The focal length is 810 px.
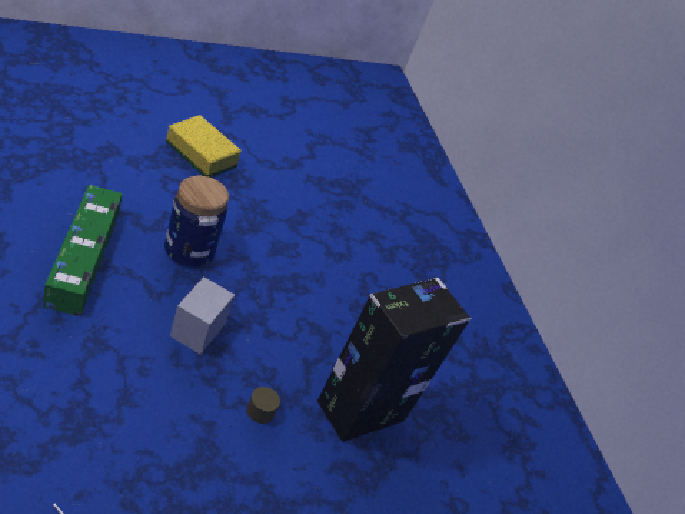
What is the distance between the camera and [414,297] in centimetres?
83.0

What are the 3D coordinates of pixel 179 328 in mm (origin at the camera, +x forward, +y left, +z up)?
(918, 187, -82)

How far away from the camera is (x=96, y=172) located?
1093 mm

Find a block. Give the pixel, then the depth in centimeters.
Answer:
(202,315), 89.9 centimeters

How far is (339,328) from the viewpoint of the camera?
3.378ft

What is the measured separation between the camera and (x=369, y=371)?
2.754ft

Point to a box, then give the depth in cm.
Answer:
[391, 357], 80.6 cm

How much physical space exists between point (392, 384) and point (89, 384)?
324mm

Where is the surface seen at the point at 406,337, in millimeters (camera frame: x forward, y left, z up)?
(790, -61, -77)

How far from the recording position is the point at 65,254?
0.918 metres

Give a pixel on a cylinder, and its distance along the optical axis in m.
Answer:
(263,404), 0.878 m

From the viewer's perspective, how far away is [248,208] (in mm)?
1139

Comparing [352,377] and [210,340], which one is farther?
[210,340]

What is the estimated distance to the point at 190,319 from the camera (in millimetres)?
902

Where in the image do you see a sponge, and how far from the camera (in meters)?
[203,146], 1.155 meters

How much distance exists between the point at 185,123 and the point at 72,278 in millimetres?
368

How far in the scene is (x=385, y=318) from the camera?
0.803 metres

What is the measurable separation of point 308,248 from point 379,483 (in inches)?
14.09

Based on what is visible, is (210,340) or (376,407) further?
(210,340)

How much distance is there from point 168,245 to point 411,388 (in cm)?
35.4
